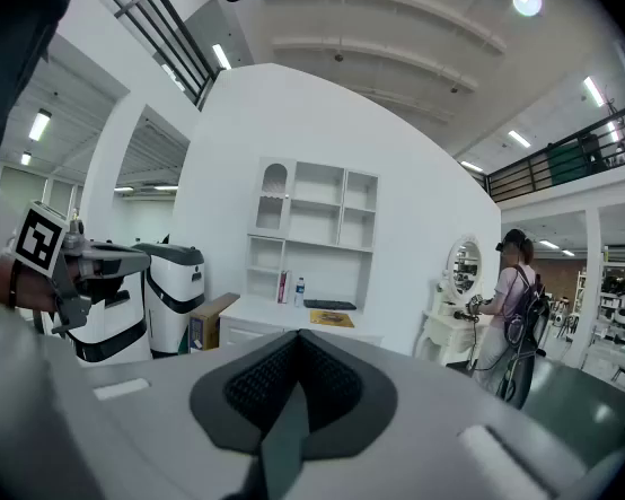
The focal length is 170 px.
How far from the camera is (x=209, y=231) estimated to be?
5.129 feet

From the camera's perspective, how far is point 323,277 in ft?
5.132

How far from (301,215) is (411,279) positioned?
1226 millimetres

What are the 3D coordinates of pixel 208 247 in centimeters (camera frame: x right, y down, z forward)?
(-106.3, -2.3, 156.3)

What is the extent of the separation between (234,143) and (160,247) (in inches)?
50.93

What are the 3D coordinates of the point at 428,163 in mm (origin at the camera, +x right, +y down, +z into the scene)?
(1258, -933, 1540)

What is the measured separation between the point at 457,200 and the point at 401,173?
2.471ft

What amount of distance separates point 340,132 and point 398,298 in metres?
1.760

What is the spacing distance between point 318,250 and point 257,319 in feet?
2.779

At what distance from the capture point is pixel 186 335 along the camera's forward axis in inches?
42.53

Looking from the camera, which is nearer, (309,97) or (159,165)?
(309,97)

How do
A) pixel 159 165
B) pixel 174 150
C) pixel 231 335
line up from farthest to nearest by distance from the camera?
pixel 159 165
pixel 174 150
pixel 231 335

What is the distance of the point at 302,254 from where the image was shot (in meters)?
1.562

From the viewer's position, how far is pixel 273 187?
1246 millimetres

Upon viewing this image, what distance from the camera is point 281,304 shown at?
50.59 inches

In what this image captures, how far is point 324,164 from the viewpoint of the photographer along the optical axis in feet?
4.147

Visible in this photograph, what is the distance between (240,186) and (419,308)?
2186 millimetres

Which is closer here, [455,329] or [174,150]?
[455,329]

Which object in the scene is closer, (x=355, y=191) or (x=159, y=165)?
(x=355, y=191)

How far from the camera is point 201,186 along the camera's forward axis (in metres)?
1.571

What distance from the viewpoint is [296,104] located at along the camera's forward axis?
5.072 ft

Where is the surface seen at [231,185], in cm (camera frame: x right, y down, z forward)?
(-81.2, -65.4, 155.6)

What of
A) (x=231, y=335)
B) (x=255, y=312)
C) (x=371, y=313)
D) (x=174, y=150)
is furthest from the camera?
(x=174, y=150)
